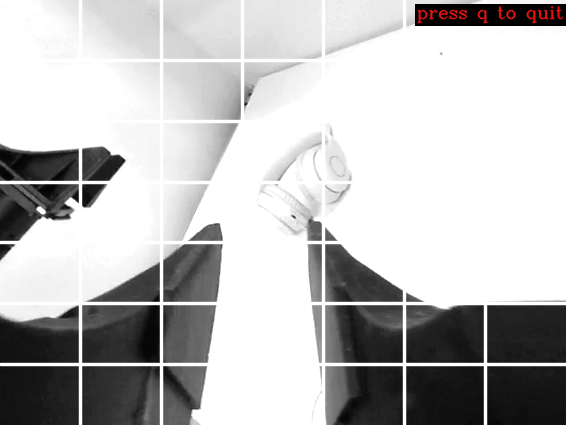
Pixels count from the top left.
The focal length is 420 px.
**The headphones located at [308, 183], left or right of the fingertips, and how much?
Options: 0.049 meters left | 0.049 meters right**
0.049 meters right

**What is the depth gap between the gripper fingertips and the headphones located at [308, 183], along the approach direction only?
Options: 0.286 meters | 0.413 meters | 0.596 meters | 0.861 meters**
0.286 meters

